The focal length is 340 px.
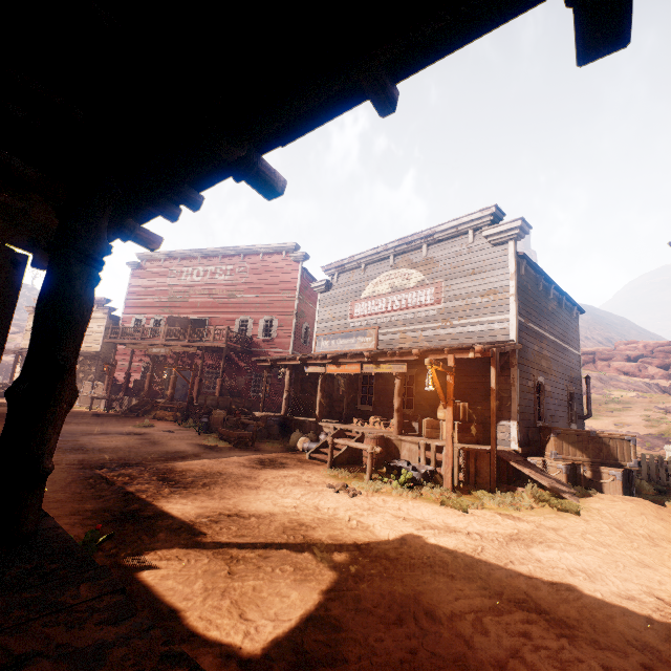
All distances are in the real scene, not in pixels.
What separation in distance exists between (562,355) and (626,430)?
73.3 feet

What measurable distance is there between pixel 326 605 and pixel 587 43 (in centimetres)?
440

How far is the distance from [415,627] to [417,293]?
1161cm

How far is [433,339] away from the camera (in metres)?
12.5

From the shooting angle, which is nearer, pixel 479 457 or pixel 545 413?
pixel 479 457

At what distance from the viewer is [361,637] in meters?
2.86

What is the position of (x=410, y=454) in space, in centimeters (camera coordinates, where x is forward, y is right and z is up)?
(1020, 228, -362)

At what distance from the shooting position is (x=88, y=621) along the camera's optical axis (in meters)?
1.43

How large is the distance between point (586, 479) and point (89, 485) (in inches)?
468

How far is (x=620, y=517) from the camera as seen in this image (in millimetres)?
6734

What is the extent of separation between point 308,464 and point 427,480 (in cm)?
357

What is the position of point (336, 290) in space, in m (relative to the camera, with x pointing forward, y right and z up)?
(17.33, 0.03, 2.30)

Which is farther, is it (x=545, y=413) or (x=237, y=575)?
(x=545, y=413)

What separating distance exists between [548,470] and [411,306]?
23.3ft

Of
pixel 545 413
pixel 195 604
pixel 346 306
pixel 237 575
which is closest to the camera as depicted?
pixel 195 604

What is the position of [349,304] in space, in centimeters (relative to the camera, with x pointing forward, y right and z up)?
(1636, 69, 151)

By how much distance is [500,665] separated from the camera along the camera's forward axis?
8.87 feet

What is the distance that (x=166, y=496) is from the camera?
6.14m

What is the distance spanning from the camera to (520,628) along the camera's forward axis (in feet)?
10.3

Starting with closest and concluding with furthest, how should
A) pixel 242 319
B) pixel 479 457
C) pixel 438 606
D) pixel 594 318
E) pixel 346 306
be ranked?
pixel 438 606, pixel 479 457, pixel 346 306, pixel 242 319, pixel 594 318

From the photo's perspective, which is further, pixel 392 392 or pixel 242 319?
pixel 242 319

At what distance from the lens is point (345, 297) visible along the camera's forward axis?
16688 millimetres

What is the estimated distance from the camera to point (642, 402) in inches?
1412
